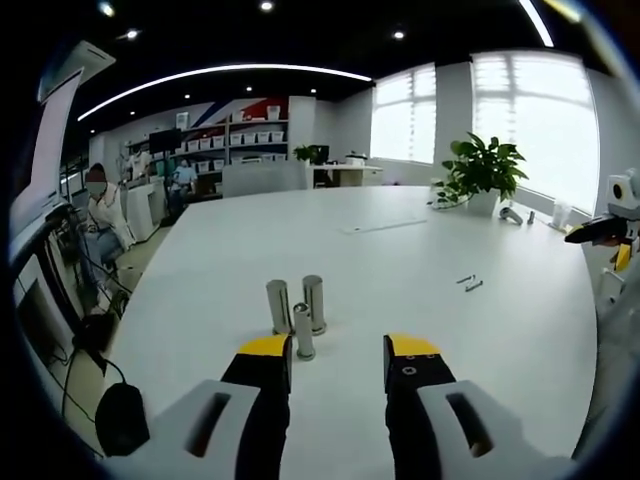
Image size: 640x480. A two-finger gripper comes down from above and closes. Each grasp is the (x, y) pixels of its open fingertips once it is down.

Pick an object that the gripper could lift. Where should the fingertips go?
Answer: [[284, 334], [323, 332]]

